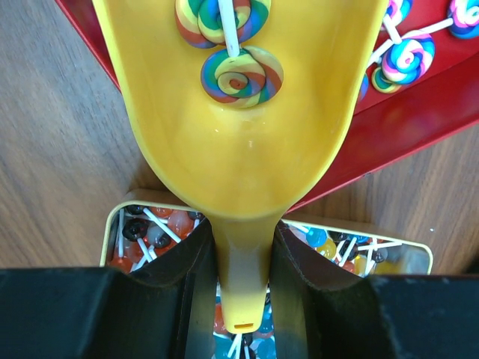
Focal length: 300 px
Give your best guess for how wide the swirl lollipop at x=245, y=80 is. Report lengths in centimetres. Number only. Answer: 1.7
How long would a straight line from the swirl lollipop at x=245, y=80 to the yellow scoop at x=240, y=164 be (centimetres)? Number only. Answer: 2.8
In the real world, how long is the swirl lollipop at x=245, y=80 (centimetres)? Number only. Answer: 2.6
